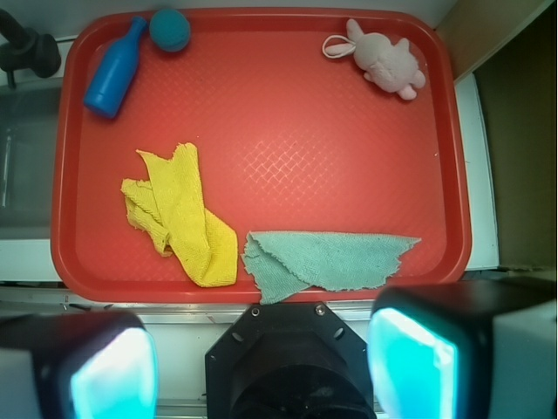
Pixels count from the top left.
the ball seen at (170, 30) to point (210, 296) straight line (inches) ... 11.1
estimated depth of the pin seen at (114, 70) (inches) ... 11.6
point (217, 277) to the pin seen at (114, 70) dist (inches) ... 9.6
point (139, 261) z-depth (inches) ... 11.9
depth of the ball seen at (170, 30) (inches) ... 11.7
point (305, 213) depth estimate (inches) ... 12.1
lens-to-point (316, 147) distance (inches) ... 12.3
3D distance between point (248, 52) and point (305, 213) (inches) ... 7.6
